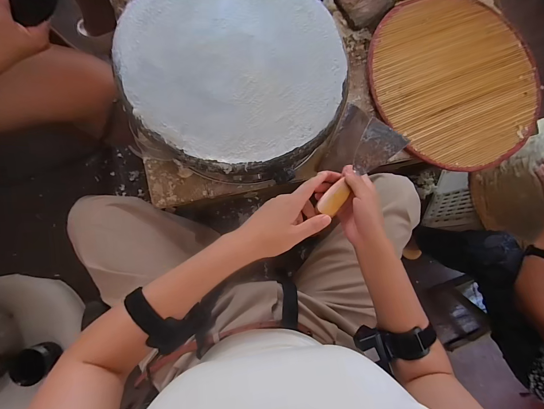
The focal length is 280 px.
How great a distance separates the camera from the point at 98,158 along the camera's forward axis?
3.370 ft

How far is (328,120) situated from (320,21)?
182mm

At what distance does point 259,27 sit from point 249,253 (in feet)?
1.222

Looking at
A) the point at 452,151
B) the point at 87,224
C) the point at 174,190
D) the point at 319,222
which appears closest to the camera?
the point at 319,222

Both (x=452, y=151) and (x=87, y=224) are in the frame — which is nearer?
(x=87, y=224)

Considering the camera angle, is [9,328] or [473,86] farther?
[473,86]

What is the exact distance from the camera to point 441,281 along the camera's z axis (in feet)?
3.463

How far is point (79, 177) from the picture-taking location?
1013 mm

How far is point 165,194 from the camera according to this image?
571 millimetres

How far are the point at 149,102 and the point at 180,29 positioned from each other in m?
0.130

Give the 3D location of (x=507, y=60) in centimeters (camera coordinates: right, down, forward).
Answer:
(60.1, -36.3, 68.9)

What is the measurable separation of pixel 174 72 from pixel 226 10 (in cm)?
13.8

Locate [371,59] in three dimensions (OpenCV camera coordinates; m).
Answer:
(0.232, -0.336, 0.649)

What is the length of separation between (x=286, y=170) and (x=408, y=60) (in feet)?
1.432

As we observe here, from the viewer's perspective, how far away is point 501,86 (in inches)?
26.81

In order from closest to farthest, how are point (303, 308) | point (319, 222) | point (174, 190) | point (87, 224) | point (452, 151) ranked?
1. point (319, 222)
2. point (303, 308)
3. point (87, 224)
4. point (174, 190)
5. point (452, 151)

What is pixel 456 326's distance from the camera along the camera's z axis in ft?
3.488

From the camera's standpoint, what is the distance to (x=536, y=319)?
0.573 m

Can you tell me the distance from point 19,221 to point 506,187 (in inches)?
59.37

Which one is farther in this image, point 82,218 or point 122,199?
point 122,199

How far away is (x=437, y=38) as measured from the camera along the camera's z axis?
678mm

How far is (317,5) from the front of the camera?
1.651 ft

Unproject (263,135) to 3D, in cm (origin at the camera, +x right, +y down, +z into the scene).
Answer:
(-1.2, -11.0, 45.4)
